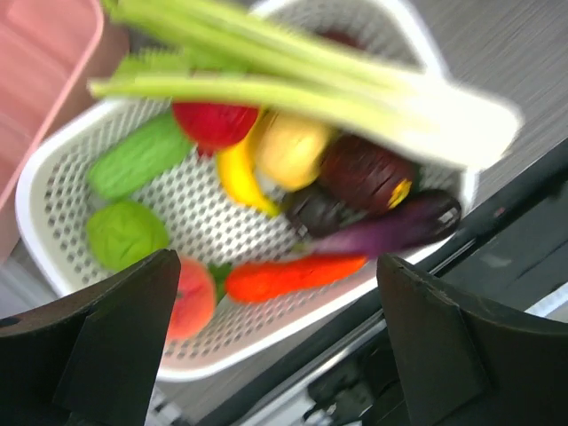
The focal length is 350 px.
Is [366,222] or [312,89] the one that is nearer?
[312,89]

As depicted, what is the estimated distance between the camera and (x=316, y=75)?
23.2 centimetres

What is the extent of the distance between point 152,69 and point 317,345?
1.142 ft

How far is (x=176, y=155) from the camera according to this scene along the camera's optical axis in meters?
0.313

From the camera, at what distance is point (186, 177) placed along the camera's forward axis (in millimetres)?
356

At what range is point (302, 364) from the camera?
1.415ft

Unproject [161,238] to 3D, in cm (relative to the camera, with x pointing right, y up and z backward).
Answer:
(-11.5, -2.2, -32.6)

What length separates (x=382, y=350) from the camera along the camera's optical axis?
1.305ft

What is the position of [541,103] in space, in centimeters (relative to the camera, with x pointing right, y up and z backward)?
(26.8, 11.7, -36.0)

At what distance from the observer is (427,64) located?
0.862ft

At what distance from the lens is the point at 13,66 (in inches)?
12.92

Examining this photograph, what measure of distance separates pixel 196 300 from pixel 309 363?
19.1 cm

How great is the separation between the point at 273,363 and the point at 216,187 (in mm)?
222

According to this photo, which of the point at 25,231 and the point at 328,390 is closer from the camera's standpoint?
the point at 25,231

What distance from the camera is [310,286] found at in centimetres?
32.6

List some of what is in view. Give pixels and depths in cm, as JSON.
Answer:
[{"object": "holey white basket", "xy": [44, 204], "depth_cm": 28.8}]

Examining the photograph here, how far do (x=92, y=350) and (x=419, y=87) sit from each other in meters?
0.237

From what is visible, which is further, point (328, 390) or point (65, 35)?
point (328, 390)
